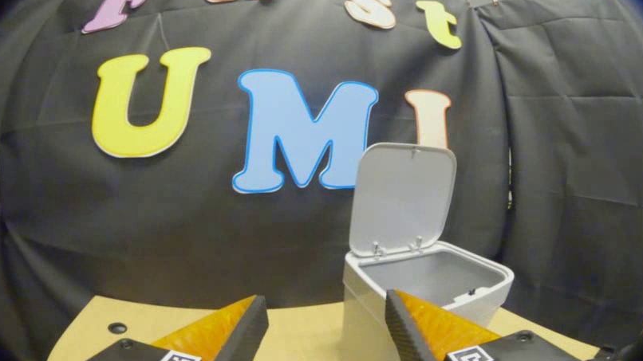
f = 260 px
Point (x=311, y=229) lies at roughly 73.0 centimetres from the camera.
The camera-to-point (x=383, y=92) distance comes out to 79.6 centimetres.
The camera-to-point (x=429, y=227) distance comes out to 50.6 centimetres.
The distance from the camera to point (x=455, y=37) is 92.5 centimetres.
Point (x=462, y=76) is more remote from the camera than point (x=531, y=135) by 12.9 centimetres.
